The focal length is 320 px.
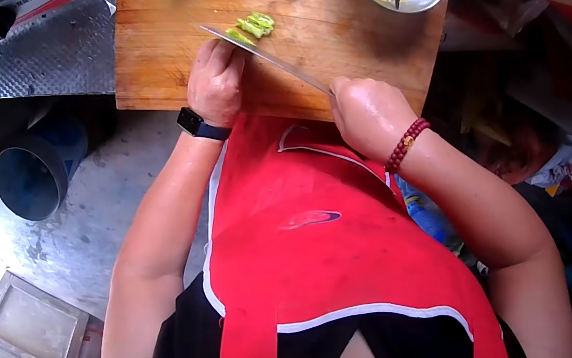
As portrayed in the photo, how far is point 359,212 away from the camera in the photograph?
28.6 centimetres

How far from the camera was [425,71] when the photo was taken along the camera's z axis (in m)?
0.448

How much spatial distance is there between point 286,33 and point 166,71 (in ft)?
0.563

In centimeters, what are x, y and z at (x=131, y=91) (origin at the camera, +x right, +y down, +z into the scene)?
(-22.2, -12.8, 40.9)

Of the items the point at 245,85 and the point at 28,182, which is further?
the point at 28,182

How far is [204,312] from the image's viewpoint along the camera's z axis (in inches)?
8.19

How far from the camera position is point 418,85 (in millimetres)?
466

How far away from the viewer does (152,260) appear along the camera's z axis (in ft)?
1.049

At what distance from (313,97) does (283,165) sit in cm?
11.1

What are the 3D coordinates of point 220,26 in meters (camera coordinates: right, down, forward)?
(-0.085, -0.203, 0.382)

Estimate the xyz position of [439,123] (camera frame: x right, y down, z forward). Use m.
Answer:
(0.817, -0.298, 1.534)

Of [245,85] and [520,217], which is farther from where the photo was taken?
[245,85]

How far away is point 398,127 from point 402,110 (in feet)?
0.087

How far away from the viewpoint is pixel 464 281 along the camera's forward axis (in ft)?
0.687

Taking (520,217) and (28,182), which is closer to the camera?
(520,217)

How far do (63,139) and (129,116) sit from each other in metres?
0.285

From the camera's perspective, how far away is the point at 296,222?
0.287m

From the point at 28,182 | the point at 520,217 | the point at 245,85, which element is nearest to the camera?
the point at 520,217

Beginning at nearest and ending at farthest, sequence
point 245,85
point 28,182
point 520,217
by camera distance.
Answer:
point 520,217 → point 245,85 → point 28,182

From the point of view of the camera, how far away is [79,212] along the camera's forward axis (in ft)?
4.231

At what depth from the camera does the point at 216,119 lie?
37.5 centimetres

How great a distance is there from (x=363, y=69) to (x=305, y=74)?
8.9cm

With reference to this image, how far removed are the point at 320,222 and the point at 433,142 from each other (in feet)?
0.459
